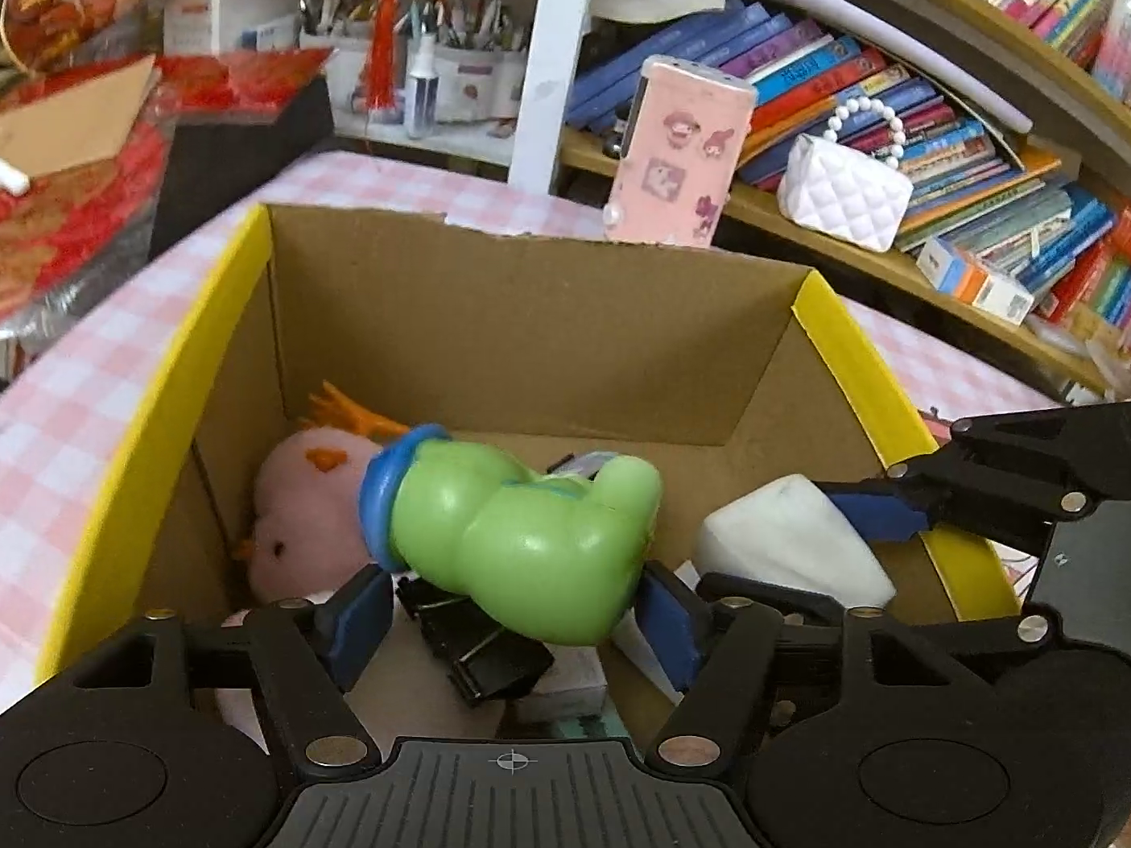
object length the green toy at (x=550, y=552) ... 6 cm
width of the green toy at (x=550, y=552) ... 4 cm
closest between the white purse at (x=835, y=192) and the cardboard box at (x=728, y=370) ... the cardboard box
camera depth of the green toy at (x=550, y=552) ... 12 cm
